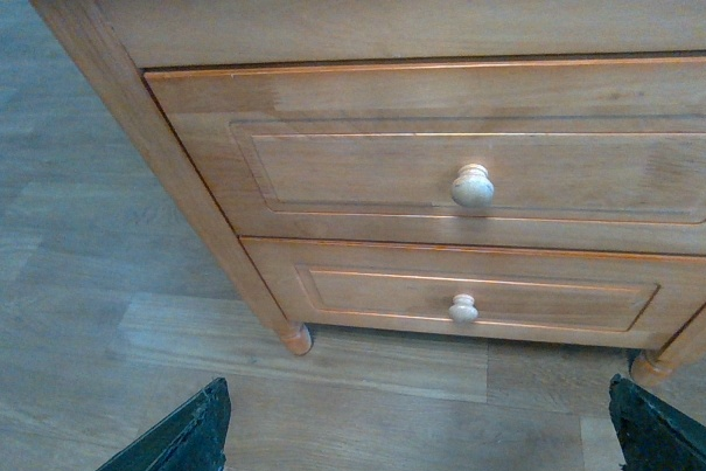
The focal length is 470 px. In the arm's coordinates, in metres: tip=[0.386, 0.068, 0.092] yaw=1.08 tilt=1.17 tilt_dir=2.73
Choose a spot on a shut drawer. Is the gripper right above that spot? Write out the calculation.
Shut drawer: pixel (351, 170)
Spot straight below the gripper: below the picture
Gap right in the picture ≈ -0.040 m
Gap up in the picture ≈ 0.193 m
Picture right, in the arm's axes = (cos(yaw), sin(yaw)) = (cos(1.08), sin(1.08)) = (0.471, 0.882)
Picture up, in the arm's axes = (-sin(yaw), cos(yaw)) = (-0.882, 0.471)
Move = gap right × picture right + gap up × picture up = -0.040 × (0.471, 0.882) + 0.193 × (-0.882, 0.471) = (-0.189, 0.056) m
Goal = tip + move = (0.386, 0.068) + (-0.189, 0.056) = (0.197, 0.124) m
Distance to move = √((-0.189)² + 0.056²) = 0.197 m
Lined up (within 0.02 m)? 0.197 ≥ 0.02, so no
